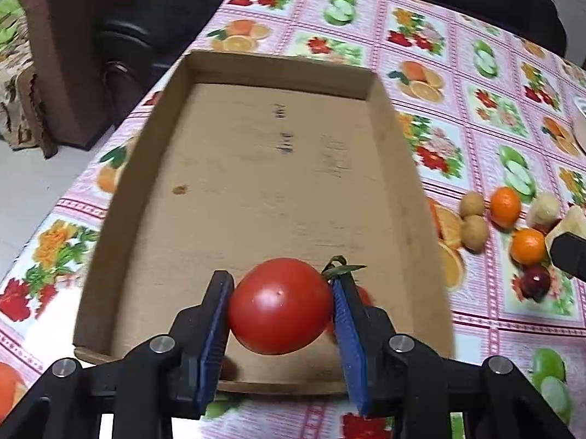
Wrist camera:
The real width of the large red tomato seen at (280, 307) is roughly 34 mm.
The photo places the large red tomato seen at (280, 307) at a depth of 96 mm.
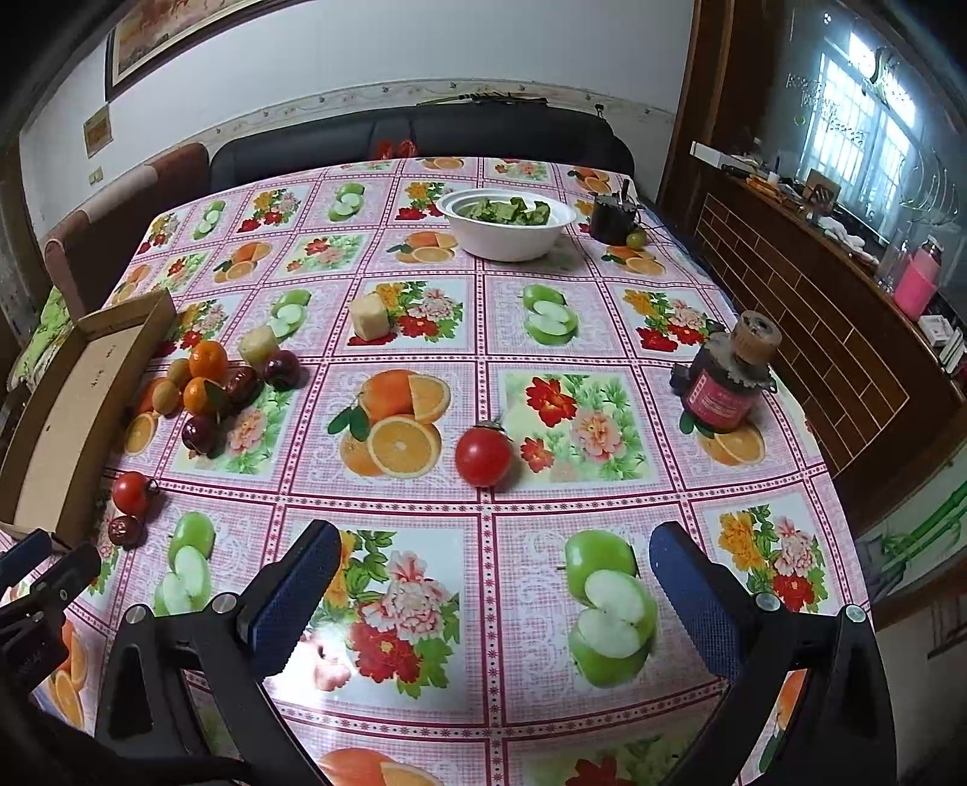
The real width of the tomato seen at (485, 451) is roughly 31 mm.
The photo places the tomato seen at (485, 451) at a depth of 199 mm.
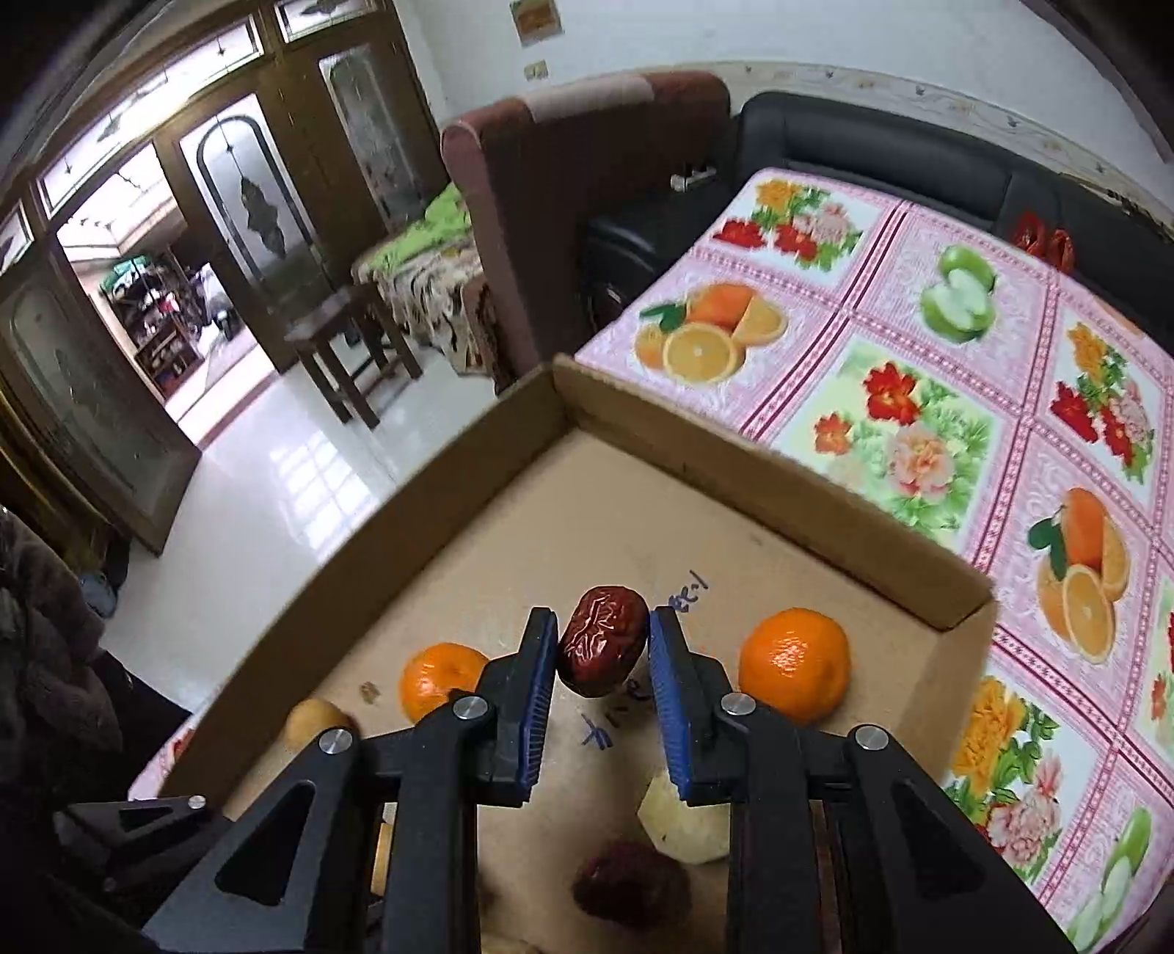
The real width of the wrinkled red date seen at (605, 637) is roughly 21 mm.
The photo places the shallow cardboard tray at a depth of 199 mm.
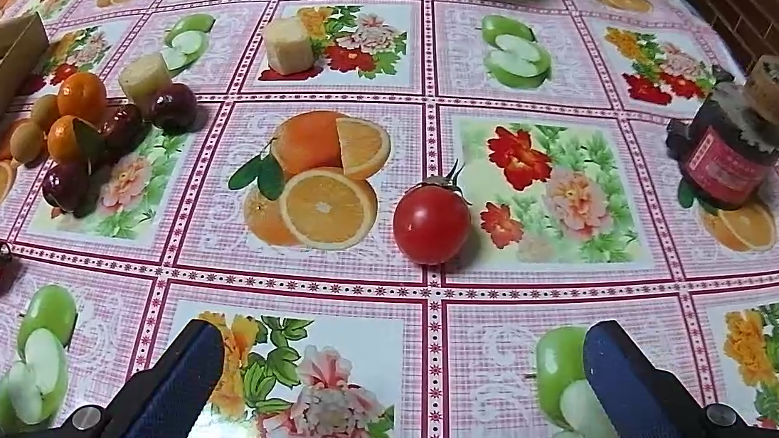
The photo places the red label at a depth of 198 mm.
